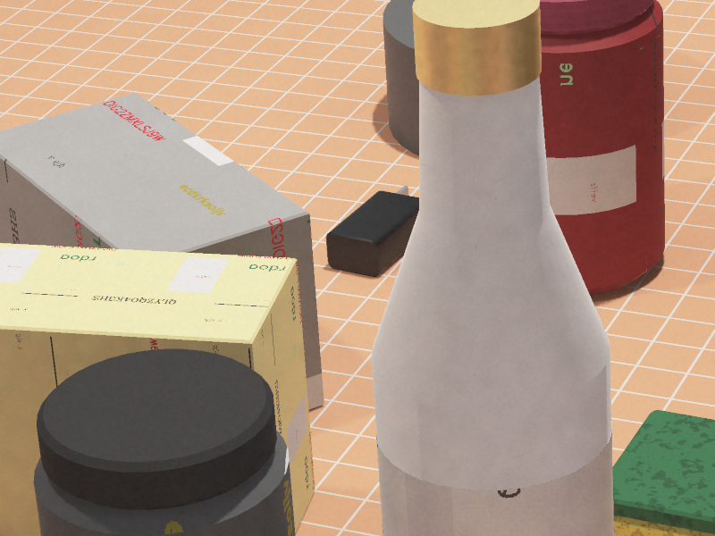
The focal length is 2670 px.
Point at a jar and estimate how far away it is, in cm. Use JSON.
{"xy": [163, 450], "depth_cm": 70.7}
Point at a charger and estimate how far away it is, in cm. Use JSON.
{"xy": [374, 233], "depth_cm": 100.6}
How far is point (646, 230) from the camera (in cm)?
98.0
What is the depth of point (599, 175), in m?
0.957
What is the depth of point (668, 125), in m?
1.115
